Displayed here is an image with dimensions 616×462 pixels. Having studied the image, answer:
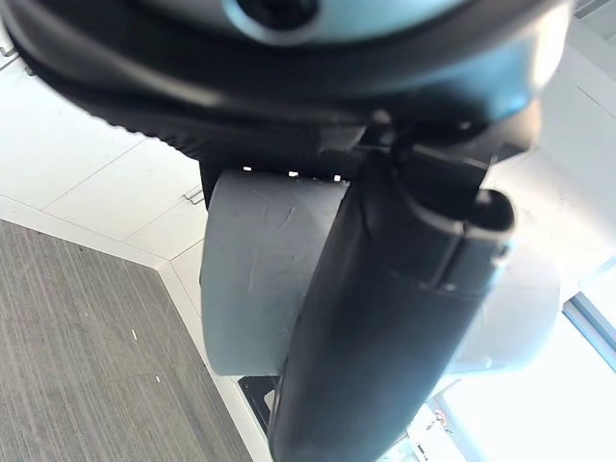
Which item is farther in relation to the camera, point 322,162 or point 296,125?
point 322,162

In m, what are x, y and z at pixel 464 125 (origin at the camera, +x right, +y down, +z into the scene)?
(0.025, -0.020, 0.050)

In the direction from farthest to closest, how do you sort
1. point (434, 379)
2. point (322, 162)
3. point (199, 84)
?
point (322, 162), point (434, 379), point (199, 84)

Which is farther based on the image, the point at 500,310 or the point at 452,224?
the point at 500,310

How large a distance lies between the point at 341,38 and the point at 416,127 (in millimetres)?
19

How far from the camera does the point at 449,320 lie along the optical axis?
2.24 inches

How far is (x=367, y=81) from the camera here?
43mm

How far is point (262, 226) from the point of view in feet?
0.26

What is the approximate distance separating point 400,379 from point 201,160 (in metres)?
0.08

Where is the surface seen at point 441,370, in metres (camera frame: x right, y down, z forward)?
(0.026, 0.028, 0.063)

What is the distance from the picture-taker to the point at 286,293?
77 millimetres

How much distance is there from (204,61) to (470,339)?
102mm

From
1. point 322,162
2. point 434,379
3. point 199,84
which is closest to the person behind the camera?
point 199,84

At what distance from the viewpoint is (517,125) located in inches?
2.48

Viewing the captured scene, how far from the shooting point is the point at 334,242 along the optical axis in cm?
6.0

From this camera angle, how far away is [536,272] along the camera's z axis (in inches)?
3.80

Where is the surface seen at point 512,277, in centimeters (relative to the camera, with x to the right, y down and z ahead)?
(6.2, 1.1, 9.6)

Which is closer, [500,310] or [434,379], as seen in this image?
[434,379]

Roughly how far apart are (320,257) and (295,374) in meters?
0.03

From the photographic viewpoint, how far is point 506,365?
97 mm

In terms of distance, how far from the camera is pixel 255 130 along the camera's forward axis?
0.05 metres

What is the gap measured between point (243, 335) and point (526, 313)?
8.9 cm
